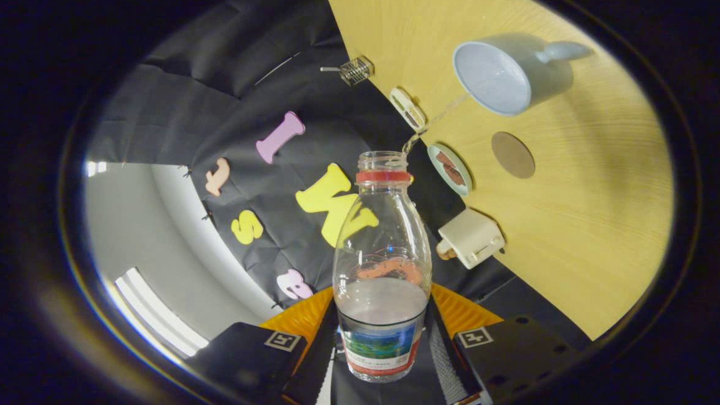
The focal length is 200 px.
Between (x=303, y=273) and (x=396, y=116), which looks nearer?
(x=396, y=116)

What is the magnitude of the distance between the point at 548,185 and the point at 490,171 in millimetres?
181

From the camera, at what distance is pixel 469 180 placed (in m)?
0.493

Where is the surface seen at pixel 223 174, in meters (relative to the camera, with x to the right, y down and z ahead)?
(-0.879, -0.209, 1.070)

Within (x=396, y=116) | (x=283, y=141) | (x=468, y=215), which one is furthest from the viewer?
(x=283, y=141)

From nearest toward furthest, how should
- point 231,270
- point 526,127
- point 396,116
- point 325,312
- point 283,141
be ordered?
point 325,312, point 526,127, point 396,116, point 283,141, point 231,270

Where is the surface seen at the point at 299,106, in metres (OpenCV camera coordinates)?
(-0.303, -0.535, 0.854)

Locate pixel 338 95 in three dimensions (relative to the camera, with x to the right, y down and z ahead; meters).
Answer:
(-0.109, -0.561, 0.802)

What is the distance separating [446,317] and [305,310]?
0.258ft

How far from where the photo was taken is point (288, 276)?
1.120 m

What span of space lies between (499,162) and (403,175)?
0.323 metres

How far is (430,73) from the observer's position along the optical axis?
0.968 ft

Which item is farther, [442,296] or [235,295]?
[235,295]

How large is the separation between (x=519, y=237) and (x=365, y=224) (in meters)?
0.510

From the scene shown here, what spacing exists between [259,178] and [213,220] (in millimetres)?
651

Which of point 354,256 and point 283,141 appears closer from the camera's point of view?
point 354,256

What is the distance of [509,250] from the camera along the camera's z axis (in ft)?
1.708

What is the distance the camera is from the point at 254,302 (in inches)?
60.77

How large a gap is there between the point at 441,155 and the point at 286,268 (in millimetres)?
1073

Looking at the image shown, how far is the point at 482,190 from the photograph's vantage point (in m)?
0.491

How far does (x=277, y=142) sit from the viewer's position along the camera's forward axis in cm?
92.4

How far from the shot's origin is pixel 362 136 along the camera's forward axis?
818 mm

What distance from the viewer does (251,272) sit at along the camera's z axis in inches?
47.89
